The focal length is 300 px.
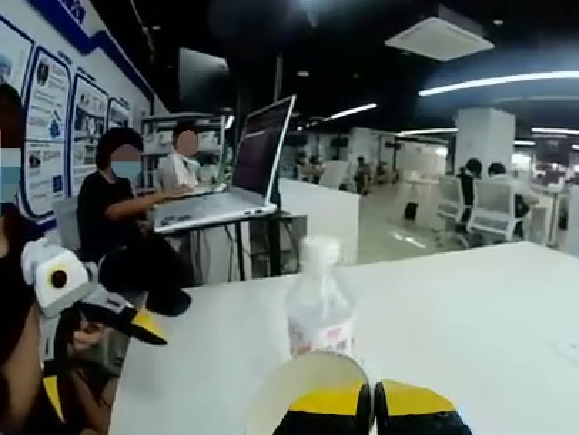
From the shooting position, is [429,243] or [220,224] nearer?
[220,224]

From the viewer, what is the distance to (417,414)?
6.8 centimetres

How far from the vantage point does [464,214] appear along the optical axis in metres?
2.870

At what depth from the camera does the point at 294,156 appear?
529.9 centimetres

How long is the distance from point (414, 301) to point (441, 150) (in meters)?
4.962

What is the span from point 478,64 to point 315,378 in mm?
4634

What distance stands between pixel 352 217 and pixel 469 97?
397.2 cm

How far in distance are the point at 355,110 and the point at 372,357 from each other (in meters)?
5.304

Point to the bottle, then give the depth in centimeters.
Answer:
(318, 311), 23.6 centimeters

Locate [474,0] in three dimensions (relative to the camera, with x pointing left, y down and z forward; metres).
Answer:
(-1.553, -2.192, 1.953)

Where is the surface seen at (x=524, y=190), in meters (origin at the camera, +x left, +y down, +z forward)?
(-2.106, -0.310, 2.155)

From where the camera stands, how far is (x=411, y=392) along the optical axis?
0.271 ft

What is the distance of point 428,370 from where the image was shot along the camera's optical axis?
11.93 inches

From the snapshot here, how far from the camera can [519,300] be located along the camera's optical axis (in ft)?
1.438

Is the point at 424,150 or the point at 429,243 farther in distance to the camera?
the point at 424,150

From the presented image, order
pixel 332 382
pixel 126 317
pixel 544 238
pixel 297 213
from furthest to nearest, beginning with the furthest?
pixel 544 238 > pixel 297 213 > pixel 126 317 > pixel 332 382

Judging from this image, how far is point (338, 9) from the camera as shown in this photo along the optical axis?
8.921 ft

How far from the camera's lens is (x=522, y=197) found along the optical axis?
2.166 m
